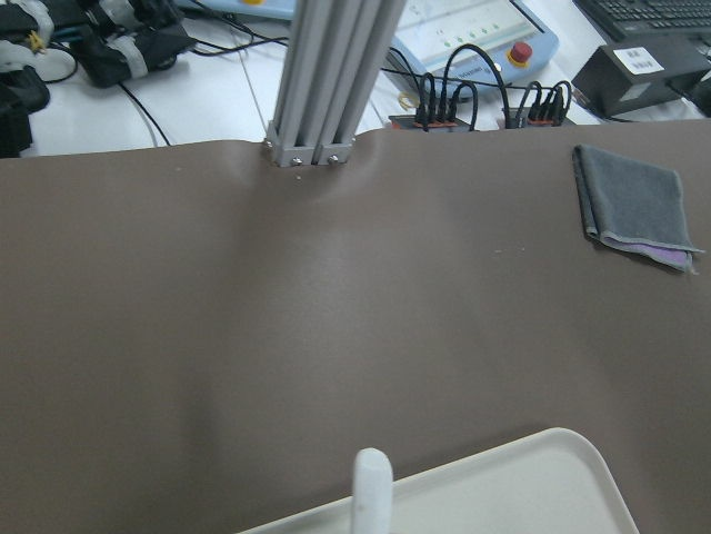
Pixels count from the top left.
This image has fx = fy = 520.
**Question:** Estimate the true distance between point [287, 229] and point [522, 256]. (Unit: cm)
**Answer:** ~21.1 cm.

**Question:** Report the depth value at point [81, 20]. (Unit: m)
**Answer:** ~0.515 m.

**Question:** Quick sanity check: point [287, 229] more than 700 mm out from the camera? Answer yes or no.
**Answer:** No.

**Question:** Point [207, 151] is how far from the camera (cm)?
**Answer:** ~41.3 cm.

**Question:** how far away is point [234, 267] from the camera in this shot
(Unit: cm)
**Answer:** ~37.3 cm.

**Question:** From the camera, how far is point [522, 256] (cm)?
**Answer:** ~46.1 cm.

